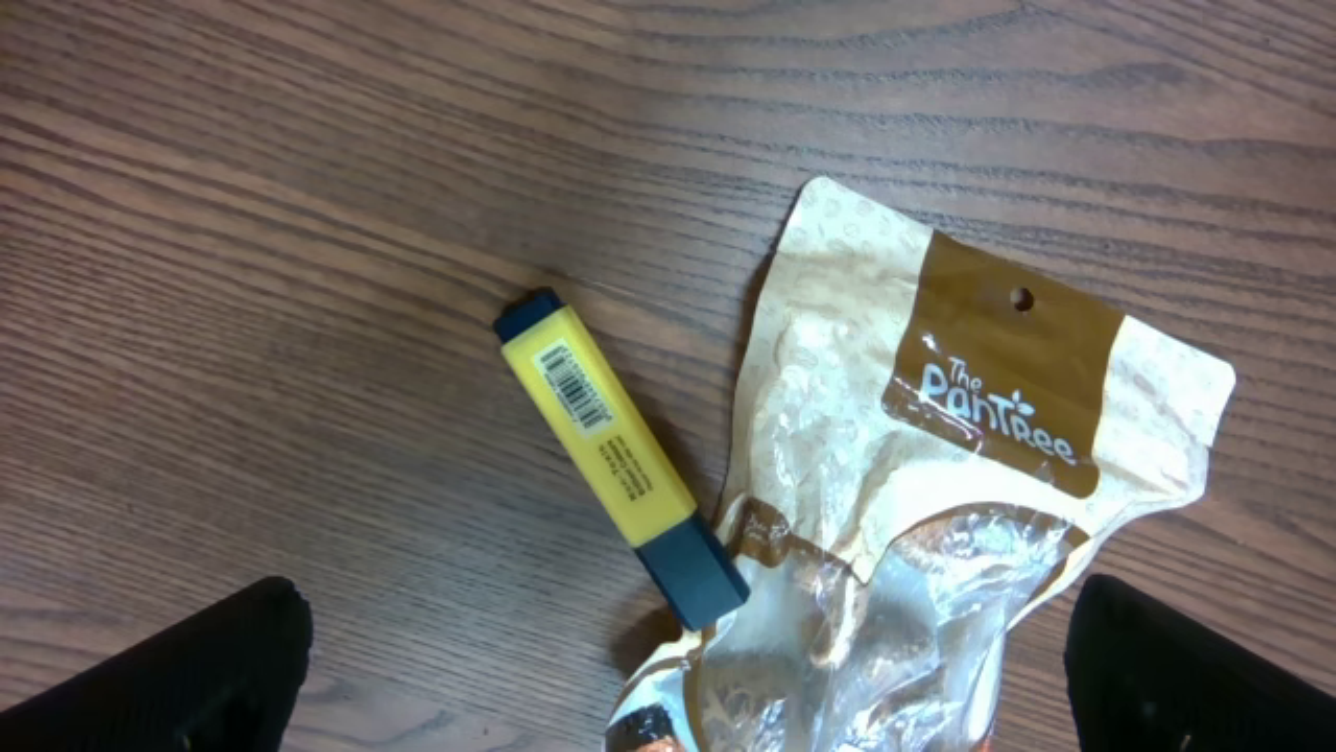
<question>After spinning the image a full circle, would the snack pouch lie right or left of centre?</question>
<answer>Right.</answer>
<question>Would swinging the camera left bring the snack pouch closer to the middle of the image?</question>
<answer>No.</answer>
